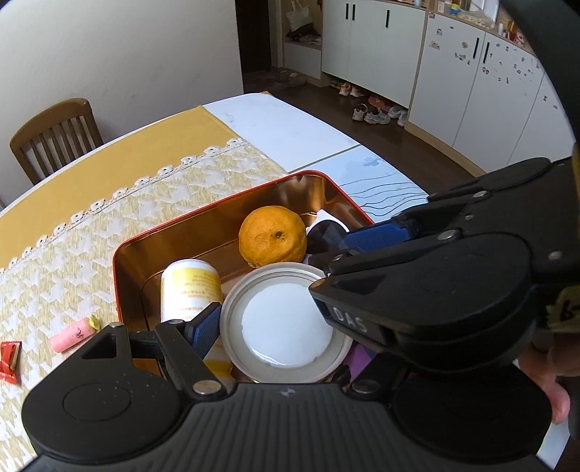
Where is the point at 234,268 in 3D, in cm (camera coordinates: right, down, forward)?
(-4.5, 2.2, 22.9)

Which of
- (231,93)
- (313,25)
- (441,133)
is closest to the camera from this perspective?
(231,93)

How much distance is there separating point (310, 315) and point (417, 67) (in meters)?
1.969

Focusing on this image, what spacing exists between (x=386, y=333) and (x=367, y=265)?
31 millimetres

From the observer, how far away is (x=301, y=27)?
218.8 cm

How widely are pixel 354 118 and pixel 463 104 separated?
0.841 metres

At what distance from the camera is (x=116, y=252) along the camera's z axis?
172 mm

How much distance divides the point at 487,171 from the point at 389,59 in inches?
41.31

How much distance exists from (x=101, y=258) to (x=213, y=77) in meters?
1.090

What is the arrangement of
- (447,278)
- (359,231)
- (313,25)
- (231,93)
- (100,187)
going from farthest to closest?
1. (313,25)
2. (231,93)
3. (100,187)
4. (359,231)
5. (447,278)

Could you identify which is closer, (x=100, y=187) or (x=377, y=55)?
(x=100, y=187)

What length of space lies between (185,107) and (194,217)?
1.098 metres

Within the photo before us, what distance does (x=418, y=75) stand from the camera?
1443mm

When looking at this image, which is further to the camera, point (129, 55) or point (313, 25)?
point (313, 25)

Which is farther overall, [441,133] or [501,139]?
[441,133]

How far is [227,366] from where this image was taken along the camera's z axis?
143 mm

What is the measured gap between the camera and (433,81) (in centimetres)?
137.5

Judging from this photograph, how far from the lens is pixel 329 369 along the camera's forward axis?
0.396ft

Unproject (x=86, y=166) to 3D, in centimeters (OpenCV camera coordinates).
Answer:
(-34.3, -12.9, 35.6)

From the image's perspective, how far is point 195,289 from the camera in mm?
168

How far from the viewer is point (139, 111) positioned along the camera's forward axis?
0.924 m

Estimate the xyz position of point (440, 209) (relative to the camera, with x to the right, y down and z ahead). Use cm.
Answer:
(7.7, -1.6, 12.0)

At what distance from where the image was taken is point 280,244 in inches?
7.48
